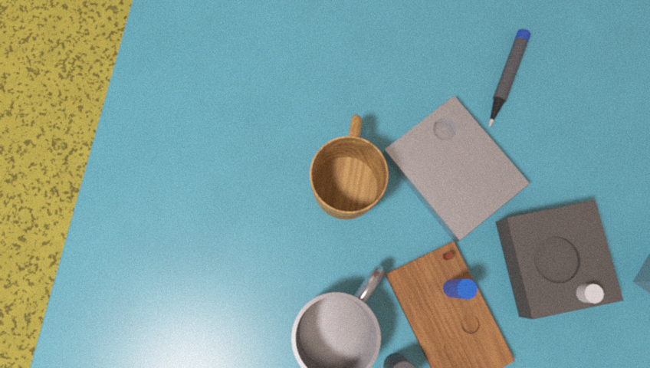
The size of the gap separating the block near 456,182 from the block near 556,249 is 0.4 inches.
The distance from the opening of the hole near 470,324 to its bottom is 0.2 inches.
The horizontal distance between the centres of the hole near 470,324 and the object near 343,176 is 7.1 inches.
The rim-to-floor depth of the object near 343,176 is 2.8 inches.
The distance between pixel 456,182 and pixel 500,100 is 4.0 inches.
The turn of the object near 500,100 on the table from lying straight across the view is 68°.
